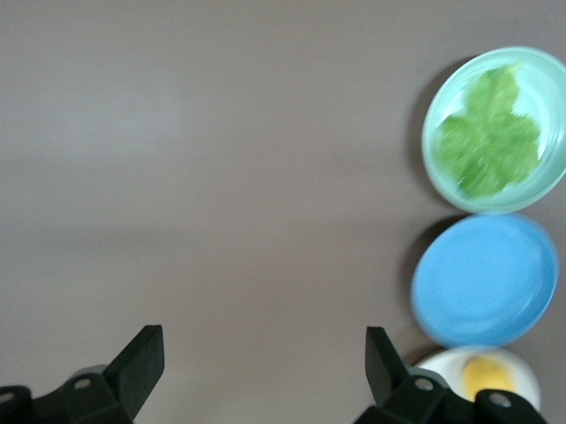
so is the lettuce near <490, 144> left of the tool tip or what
no

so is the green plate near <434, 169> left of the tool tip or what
no

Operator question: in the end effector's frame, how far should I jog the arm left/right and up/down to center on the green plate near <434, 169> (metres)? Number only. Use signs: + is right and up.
(0.200, 0.098)

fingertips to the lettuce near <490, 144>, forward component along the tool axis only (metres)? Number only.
0.283

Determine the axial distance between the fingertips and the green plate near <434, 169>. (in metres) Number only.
0.282

